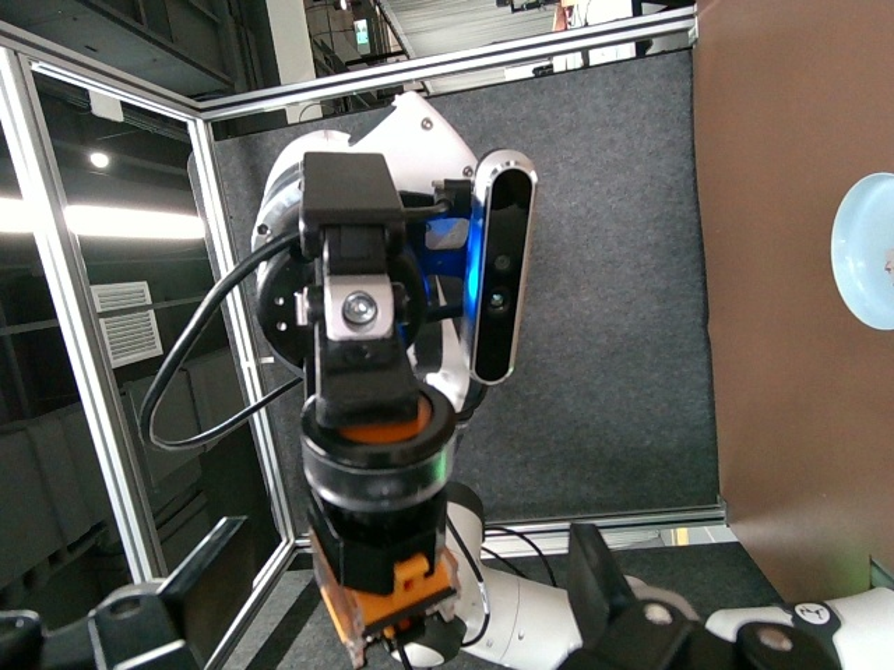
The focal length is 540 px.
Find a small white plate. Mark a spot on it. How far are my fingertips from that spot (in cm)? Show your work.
Where the fingertips would meet: pixel (414, 534), depth ~ 16.4 cm
Small white plate: pixel (863, 219), depth ~ 65.7 cm
Ahead = object depth - fingertip depth = 65.7 - 16.4 = 49.3 cm
Right of the fingertips ~ 51.9 cm
Down from the fingertips ~ -20.4 cm
Straight-line distance = sqrt(ahead**2 + right**2 + down**2) = sqrt(49.3**2 + 51.9**2 + (-20.4)**2) = 74.4 cm
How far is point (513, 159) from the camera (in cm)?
22.0
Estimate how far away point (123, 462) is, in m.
0.897
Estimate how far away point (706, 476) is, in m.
1.377
